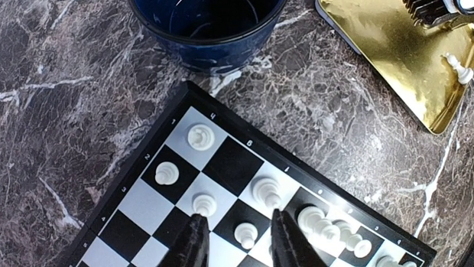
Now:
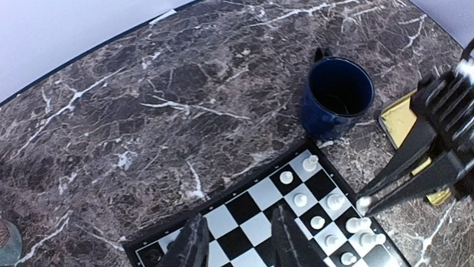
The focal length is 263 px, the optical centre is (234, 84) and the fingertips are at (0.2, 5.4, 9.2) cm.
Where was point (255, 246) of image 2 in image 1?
out of view
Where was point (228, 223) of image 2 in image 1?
[115, 262]
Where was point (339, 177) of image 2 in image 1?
[264, 141]
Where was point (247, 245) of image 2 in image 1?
out of view
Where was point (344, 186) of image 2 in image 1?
[277, 155]
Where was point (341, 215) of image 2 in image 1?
[285, 207]
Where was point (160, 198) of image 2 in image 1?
[36, 237]
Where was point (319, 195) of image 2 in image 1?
[236, 185]
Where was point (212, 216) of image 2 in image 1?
[92, 255]
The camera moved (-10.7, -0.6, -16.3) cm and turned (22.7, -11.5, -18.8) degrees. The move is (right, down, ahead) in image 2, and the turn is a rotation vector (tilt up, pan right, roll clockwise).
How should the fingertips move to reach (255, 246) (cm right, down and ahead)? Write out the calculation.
Match in image 1: out of view, so can't triangulate
Depth ≈ 26.4 cm
Right of the camera ≈ 2.4 cm
Down from the camera ≈ 18.7 cm
From the fingertips = (right, down, depth) − fingertips = (2.4, 18.7, 26.4) − (0.2, 5.4, 9.2) = (2.2, 13.3, 17.2) cm
Between the fingers? no
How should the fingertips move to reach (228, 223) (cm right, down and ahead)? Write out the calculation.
Match in image 1: (115, 262)
Lens distortion: too large to triangulate
Depth ≈ 28.1 cm
Right of the camera ≈ -0.7 cm
Down from the camera ≈ 16.5 cm
From the fingertips = (right, down, depth) − fingertips = (-0.7, 16.5, 28.1) − (0.2, 5.4, 9.2) = (-0.9, 11.1, 18.9) cm
Between the fingers? no
